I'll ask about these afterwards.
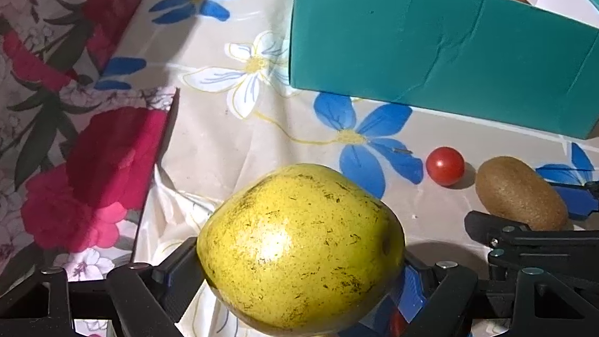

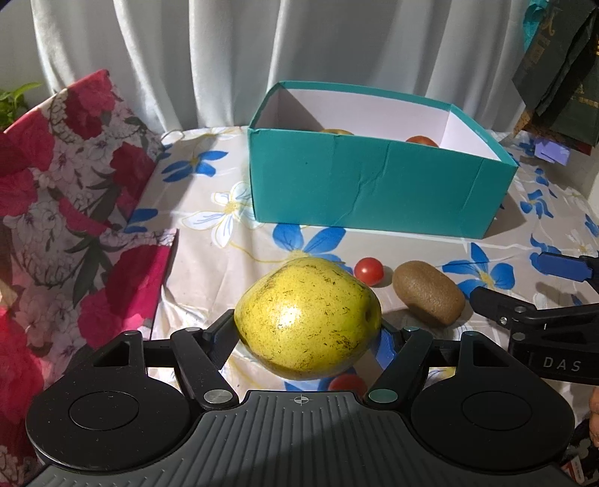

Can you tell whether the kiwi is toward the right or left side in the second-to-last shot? right
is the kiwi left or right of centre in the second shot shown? right
